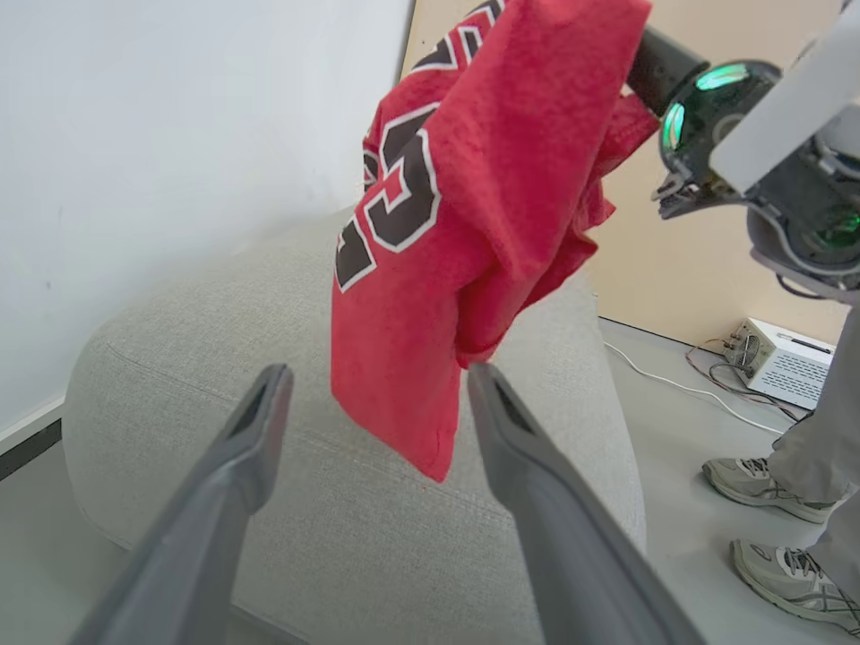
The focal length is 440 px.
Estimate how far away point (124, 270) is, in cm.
68.2
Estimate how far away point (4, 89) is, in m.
0.438
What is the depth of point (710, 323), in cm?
135.9
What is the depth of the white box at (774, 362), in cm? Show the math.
Physical size ≈ 20.9 cm
Edge pixels: (763, 395), (787, 330)
Size in pixels = √((787 − 763)² + (395 − 330)²) = 69 px
Distance = focal length × physical size ÷ size in pixels = 440 × 20.9 ÷ 69 = 133.3 cm
